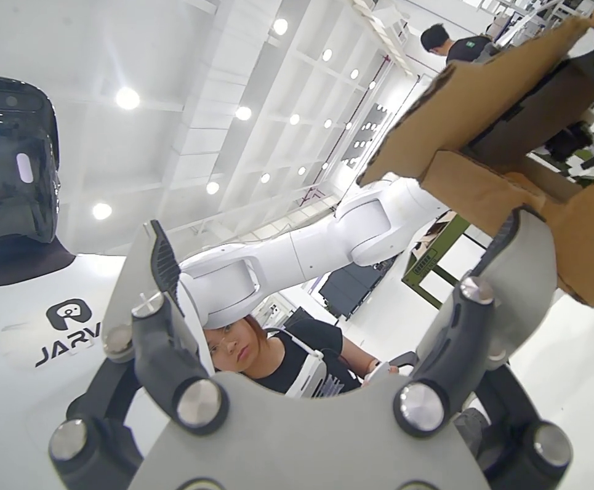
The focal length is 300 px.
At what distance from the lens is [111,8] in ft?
9.111

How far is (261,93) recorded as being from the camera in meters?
4.466

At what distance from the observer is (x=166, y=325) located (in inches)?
3.17

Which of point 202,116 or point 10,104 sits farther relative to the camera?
point 202,116

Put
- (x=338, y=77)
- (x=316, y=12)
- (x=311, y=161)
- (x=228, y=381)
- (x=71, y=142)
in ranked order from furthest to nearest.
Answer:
(x=311, y=161), (x=338, y=77), (x=316, y=12), (x=71, y=142), (x=228, y=381)

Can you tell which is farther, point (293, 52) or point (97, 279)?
point (293, 52)

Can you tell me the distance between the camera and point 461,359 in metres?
0.064

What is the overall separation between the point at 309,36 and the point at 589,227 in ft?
17.436

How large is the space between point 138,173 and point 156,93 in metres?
1.185

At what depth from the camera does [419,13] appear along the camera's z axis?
3.552m

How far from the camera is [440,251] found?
0.862 m

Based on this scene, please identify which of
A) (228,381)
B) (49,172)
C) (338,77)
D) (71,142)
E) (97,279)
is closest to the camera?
(228,381)

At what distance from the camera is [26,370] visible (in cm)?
24.6

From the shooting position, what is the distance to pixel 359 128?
20.354 ft

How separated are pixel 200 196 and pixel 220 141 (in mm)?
1065

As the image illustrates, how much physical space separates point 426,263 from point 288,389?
0.536 meters

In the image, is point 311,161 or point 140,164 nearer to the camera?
point 140,164

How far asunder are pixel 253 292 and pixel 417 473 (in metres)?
0.483

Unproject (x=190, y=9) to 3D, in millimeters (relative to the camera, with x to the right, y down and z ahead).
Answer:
(-1347, -2873, 3262)

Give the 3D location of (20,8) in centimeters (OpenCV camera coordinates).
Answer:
(-252.5, -206.9, 232.2)

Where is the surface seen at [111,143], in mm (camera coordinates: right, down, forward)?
(-2396, -1303, 3772)

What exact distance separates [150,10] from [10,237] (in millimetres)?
3968

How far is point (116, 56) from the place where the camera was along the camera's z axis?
313.2cm
